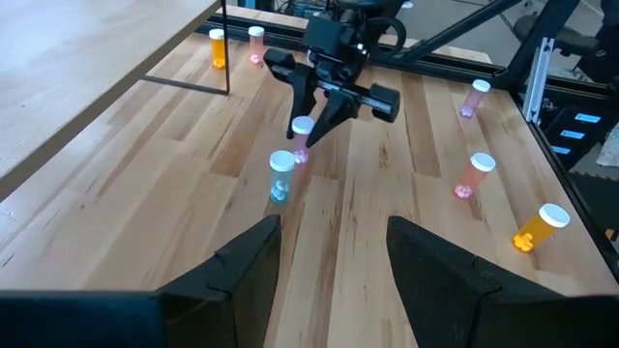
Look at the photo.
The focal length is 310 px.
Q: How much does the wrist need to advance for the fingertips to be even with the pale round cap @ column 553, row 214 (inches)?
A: 7.8 inches
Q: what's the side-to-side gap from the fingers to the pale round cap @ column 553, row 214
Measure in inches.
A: Right 9.6 inches
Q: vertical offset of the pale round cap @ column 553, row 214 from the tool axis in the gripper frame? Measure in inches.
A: Down 3.6 inches
